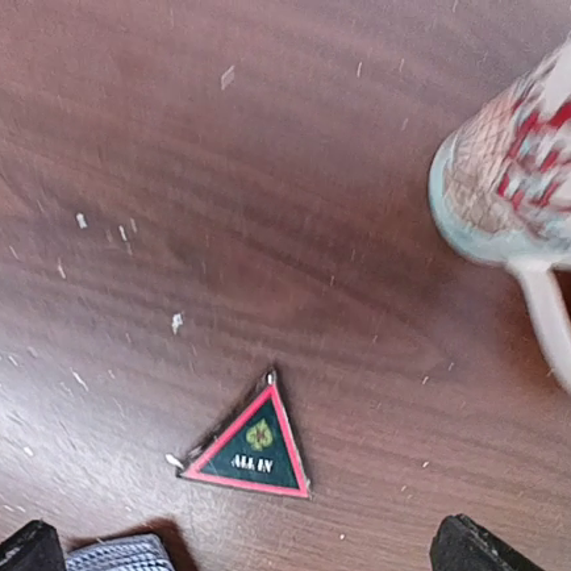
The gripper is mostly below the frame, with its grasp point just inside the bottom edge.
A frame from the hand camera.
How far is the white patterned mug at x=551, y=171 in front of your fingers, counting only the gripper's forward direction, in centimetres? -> 5.9 centimetres
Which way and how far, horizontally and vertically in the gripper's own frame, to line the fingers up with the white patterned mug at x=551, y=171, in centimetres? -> right: 9.7 centimetres, up: 8.3 centimetres
